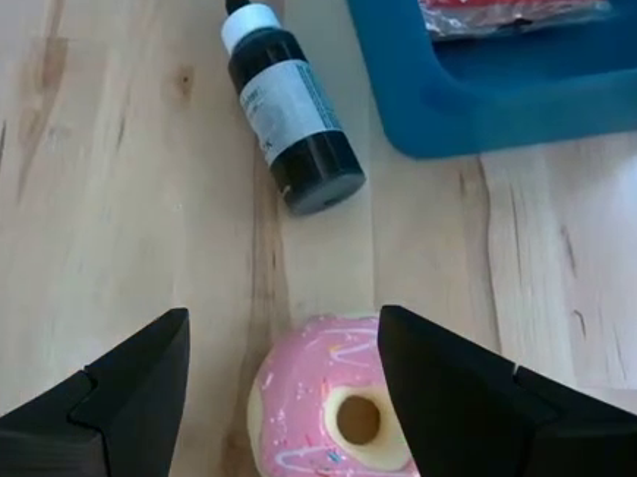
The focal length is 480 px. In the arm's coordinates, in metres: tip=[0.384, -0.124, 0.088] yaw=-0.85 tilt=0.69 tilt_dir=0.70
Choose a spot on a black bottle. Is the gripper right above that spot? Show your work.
Black bottle: pixel (317, 170)
Spot straight below the gripper: (276, 363)
Error right in the picture ~ 0.016 m
Error up in the picture ~ 0.075 m
Picture right, in the arm's axes = (cos(yaw), sin(yaw)) = (cos(-0.85), sin(-0.85)) = (0.660, -0.751)
Picture up, in the arm's axes = (-sin(yaw), cos(yaw)) = (0.751, 0.660)
Move = error right * picture right + error up * picture up = 0.016 * (0.660, -0.751) + 0.075 * (0.751, 0.660) = (0.067, 0.037) m
New position = tip + move = (0.384, -0.124) + (0.067, 0.037) = (0.451, -0.087) m
Distance to move = sqrt(0.067**2 + 0.037**2) = 0.077 m
Lined up (within 0.02 m)? 0.077 >= 0.02, so no
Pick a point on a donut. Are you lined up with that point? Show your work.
Donut: pixel (336, 467)
Spot straight below the gripper: (276, 363)
Error right in the picture ~ 0.020 m
Error up in the picture ~ -0.036 m
Picture right, in the arm's axes = (cos(yaw), sin(yaw)) = (cos(-0.85), sin(-0.85)) = (0.660, -0.751)
Picture up, in the arm's axes = (-sin(yaw), cos(yaw)) = (0.751, 0.660)
Move = error right * picture right + error up * picture up = 0.020 * (0.660, -0.751) + (-0.036) * (0.751, 0.660) = (-0.014, -0.039) m
New position = tip + move = (0.384, -0.124) + (-0.014, -0.039) = (0.370, -0.163) m
Distance to move = sqrt((-0.014)**2 + (-0.039)**2) = 0.041 m
Lined up (within 0.02 m)? 0.041 >= 0.02, so no
